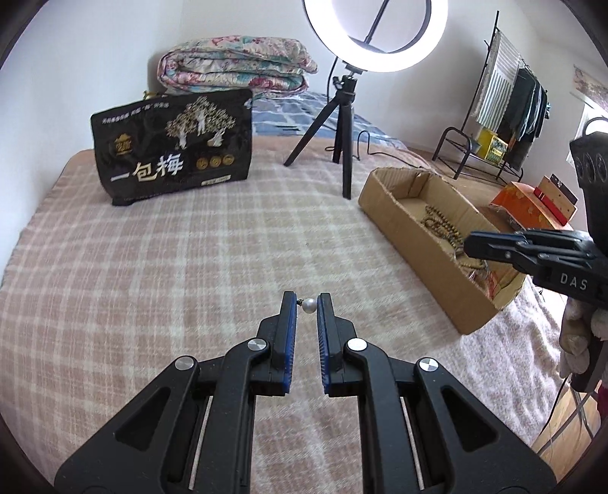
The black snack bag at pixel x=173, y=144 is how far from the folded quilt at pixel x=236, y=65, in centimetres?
85.0 centimetres
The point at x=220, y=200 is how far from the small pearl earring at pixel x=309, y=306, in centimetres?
24.2 centimetres
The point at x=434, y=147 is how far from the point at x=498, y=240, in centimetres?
237.3 centimetres
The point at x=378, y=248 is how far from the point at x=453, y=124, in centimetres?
236.1 centimetres
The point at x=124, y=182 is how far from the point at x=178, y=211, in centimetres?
9.8 centimetres
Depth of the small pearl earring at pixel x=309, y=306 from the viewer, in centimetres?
12.1 centimetres
